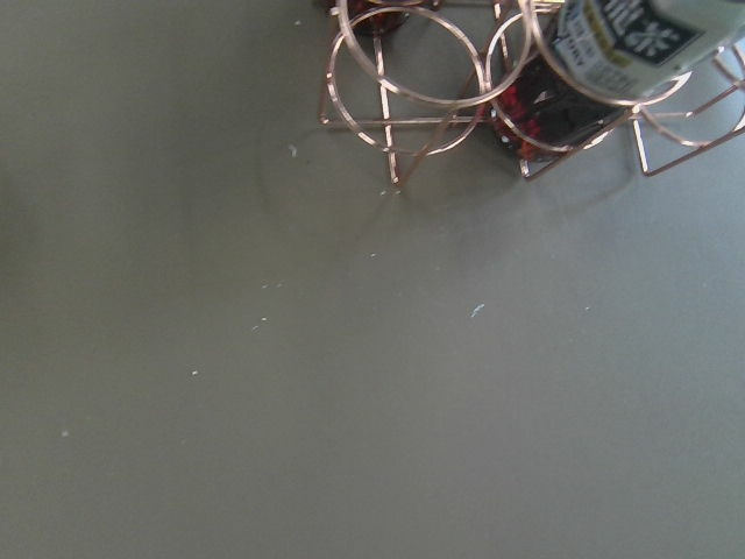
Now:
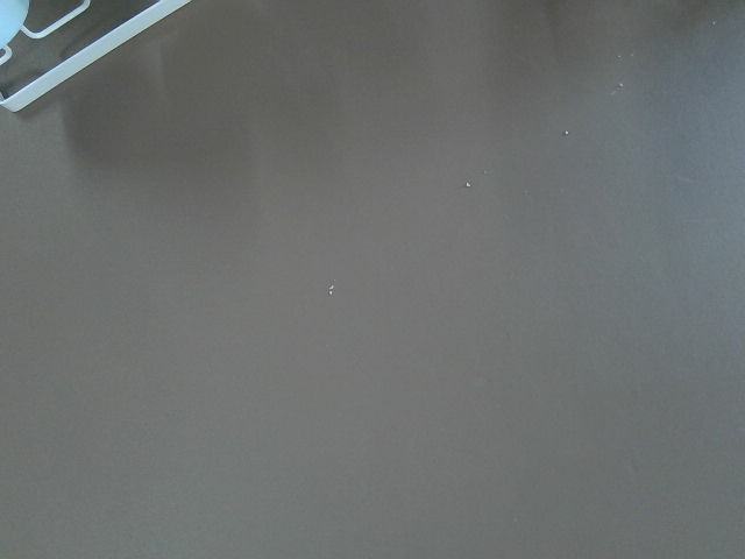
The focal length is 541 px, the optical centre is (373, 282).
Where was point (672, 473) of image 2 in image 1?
out of view
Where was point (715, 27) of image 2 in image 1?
[371, 262]
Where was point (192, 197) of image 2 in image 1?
out of view
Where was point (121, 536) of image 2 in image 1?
out of view
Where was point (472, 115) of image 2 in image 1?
[77, 350]
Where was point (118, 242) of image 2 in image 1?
out of view
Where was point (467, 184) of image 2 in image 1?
[61, 434]
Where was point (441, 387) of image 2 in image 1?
out of view
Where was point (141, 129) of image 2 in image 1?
out of view
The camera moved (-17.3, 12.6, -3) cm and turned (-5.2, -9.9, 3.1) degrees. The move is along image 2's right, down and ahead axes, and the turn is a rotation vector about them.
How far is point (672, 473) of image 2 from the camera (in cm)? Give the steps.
Match in image 1: out of view, so can't triangulate
Estimated depth ~ 34.1 cm
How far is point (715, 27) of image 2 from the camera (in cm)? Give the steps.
Match in image 1: (371, 262)
Lens distortion: small
With the camera's turn undone = (371, 262) rotated by (5.2, 9.9, -3.1) degrees = (463, 209)
Disparity in x = 463 - 715 = -252 px
Pixels from centre = 463 - 373 = 90 px
Depth = (focal length * move right - pixels from centre * move ahead) / disparity = (541 * (-17.3) - 90 * (-3)) / (-252) = (-9359.3 - (-270)) / (-252) = -9089.3 / (-252) = 36.1 cm
